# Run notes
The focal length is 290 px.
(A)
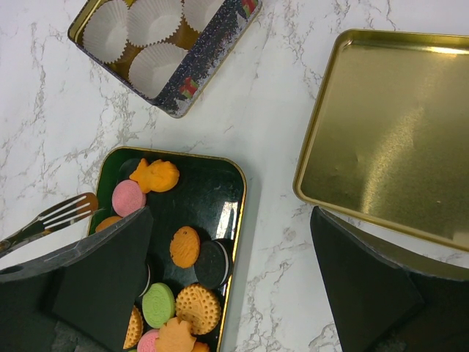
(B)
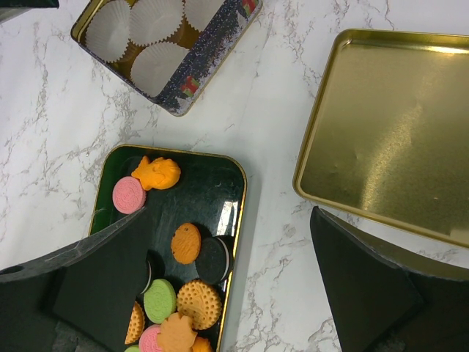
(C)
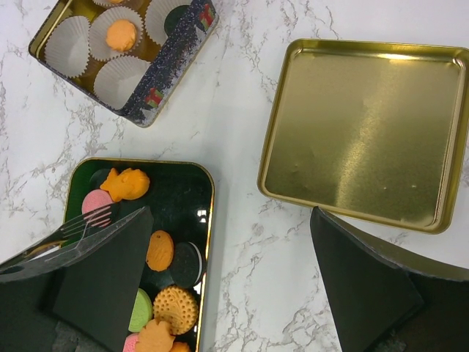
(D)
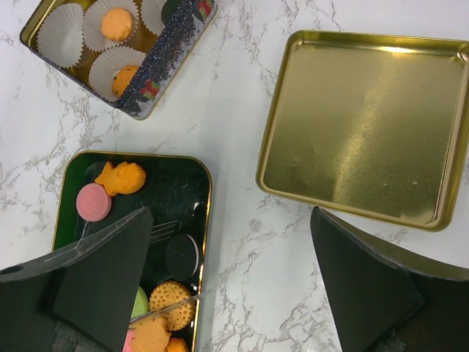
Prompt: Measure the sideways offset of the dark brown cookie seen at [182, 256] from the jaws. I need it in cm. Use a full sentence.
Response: Lining my fingers up with the dark brown cookie seen at [182, 256] takes a sideways move of 4.8 centimeters left.

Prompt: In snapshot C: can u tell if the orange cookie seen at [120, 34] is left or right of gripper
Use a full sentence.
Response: Relative to the end effector, the orange cookie seen at [120, 34] falls on the left.

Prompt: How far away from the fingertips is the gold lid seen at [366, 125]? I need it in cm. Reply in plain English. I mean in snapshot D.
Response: Distance from the fingertips to the gold lid seen at [366, 125]: 19.7 centimeters.

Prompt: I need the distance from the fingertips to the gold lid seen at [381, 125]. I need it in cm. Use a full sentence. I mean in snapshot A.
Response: The gold lid seen at [381, 125] sits 19.1 centimeters from the gripper's fingertips.

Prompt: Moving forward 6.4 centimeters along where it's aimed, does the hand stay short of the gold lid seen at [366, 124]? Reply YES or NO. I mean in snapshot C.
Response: YES

